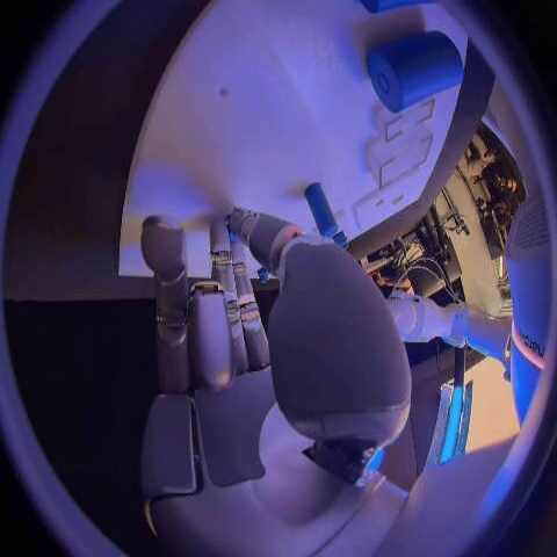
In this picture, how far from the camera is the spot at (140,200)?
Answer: Its depth is about 7.9 centimetres.
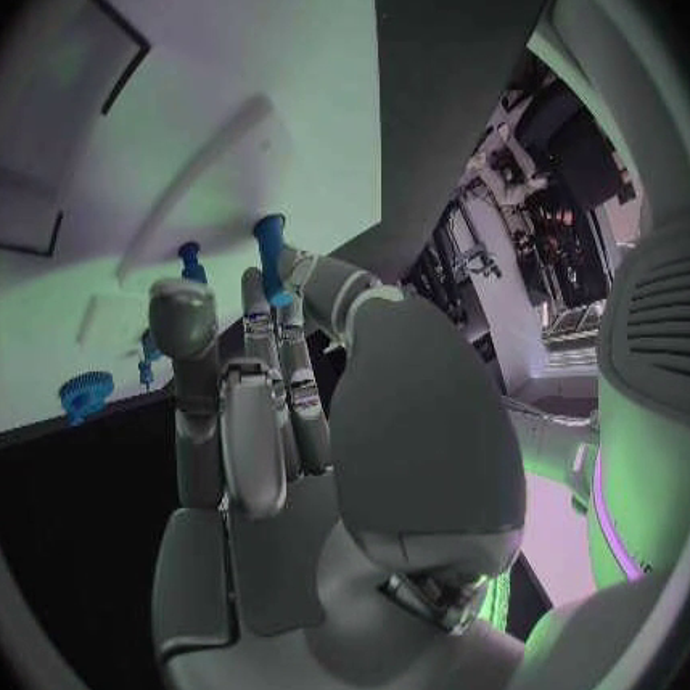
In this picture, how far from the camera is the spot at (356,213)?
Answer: Its depth is about 18.1 centimetres.
